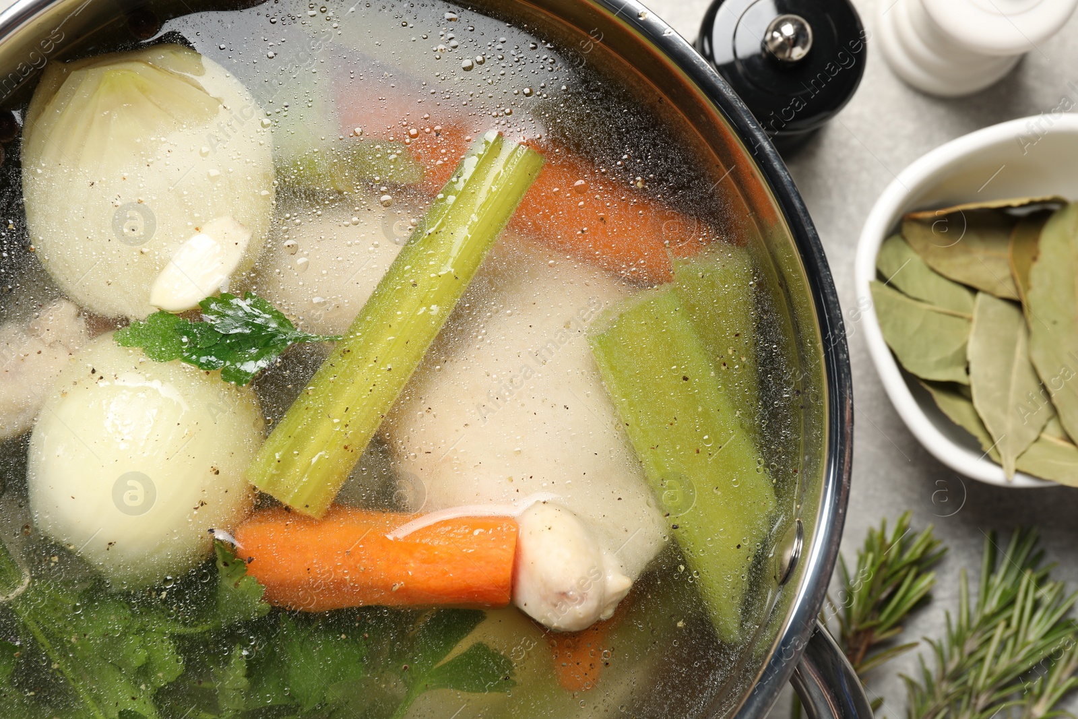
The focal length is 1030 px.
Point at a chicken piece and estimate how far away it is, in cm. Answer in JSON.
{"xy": [533, 434], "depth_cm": 27.7}
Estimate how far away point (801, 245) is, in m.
0.275
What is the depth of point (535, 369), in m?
0.277
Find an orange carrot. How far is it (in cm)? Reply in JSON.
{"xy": [552, 197], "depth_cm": 28.5}
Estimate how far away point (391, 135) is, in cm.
28.0
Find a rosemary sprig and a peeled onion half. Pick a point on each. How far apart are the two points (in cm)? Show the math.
Rosemary sprig: at (884, 592), depth ~ 36.9 cm
Peeled onion half: at (139, 169), depth ~ 27.4 cm
Offset across the image ~ 26.7 cm
Depth offset = 36.9 - 27.4 = 9.5 cm
Total distance = sqrt(offset across the image**2 + depth offset**2) = sqrt(26.7**2 + 9.5**2) = 28.3 cm
